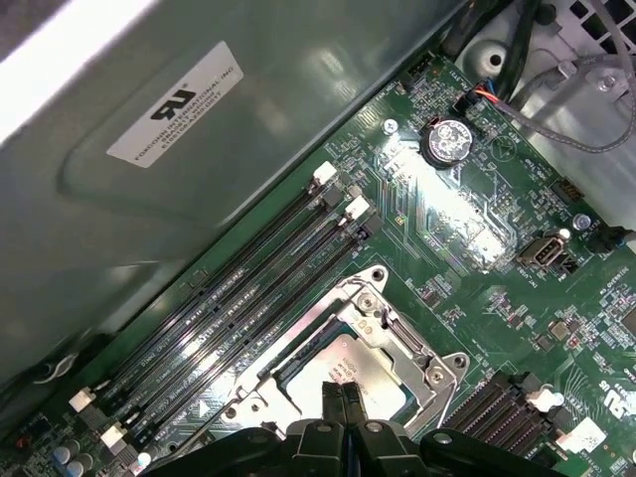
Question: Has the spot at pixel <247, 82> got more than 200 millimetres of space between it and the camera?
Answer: No

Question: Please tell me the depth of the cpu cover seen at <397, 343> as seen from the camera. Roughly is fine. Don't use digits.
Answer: One hundred seventy-seven millimetres

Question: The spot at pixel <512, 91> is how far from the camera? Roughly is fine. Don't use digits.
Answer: Two hundred millimetres

